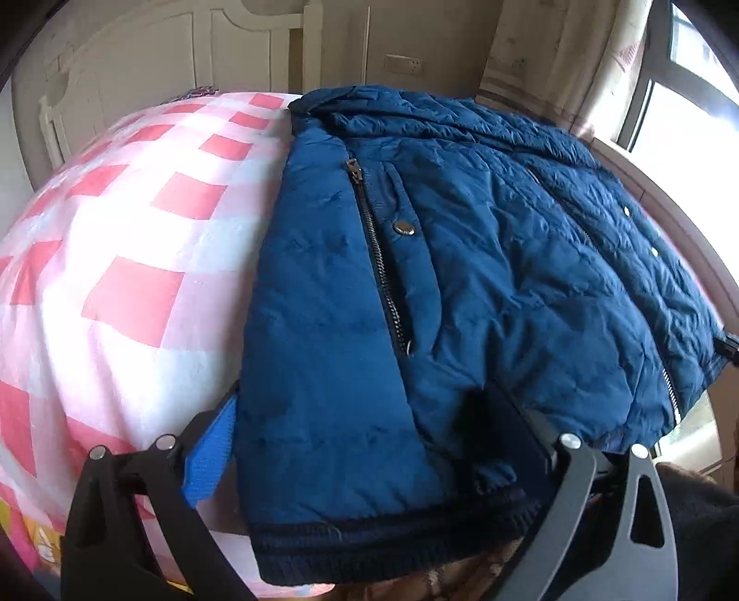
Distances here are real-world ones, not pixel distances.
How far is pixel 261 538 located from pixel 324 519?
2.4 cm

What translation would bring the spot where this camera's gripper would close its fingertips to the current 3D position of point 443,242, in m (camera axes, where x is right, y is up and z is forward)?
(0.044, 0.072, 0.032)

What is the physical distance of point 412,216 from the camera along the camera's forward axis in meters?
0.179

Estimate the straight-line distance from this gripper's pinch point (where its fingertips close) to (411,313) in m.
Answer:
0.037

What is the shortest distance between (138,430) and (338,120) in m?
0.325

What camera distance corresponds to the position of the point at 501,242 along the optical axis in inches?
6.67

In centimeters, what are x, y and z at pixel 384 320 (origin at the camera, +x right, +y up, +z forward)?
(0.7, -0.7, 13.0)

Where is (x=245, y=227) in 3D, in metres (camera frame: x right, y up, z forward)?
(-0.094, 0.059, 0.198)

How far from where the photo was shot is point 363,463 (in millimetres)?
90

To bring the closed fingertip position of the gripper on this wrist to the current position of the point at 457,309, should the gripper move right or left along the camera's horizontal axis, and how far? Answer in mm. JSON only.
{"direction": "right", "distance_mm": 43}

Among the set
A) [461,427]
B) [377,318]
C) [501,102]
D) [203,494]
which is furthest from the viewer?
[501,102]

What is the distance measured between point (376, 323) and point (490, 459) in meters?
0.077

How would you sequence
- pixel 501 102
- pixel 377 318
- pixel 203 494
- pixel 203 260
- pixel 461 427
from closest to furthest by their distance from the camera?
1. pixel 203 494
2. pixel 461 427
3. pixel 377 318
4. pixel 203 260
5. pixel 501 102

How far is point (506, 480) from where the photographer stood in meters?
0.085

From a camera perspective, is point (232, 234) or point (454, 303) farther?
point (232, 234)

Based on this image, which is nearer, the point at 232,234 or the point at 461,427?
the point at 461,427

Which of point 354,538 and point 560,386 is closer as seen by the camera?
point 354,538

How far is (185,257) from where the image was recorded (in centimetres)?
16.4

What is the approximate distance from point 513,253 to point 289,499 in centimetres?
17.5

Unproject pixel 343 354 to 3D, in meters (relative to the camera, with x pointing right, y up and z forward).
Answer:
(-0.011, -0.020, 0.118)

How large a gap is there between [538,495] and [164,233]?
25.0cm

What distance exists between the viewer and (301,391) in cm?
10.5

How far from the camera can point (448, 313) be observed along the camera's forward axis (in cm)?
13.3

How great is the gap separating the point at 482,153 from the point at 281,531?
0.327m

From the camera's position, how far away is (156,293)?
13.9 centimetres

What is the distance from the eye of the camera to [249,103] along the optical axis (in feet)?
1.153

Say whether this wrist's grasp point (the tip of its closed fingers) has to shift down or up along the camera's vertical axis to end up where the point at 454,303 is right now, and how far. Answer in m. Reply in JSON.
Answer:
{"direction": "up", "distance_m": 0.036}
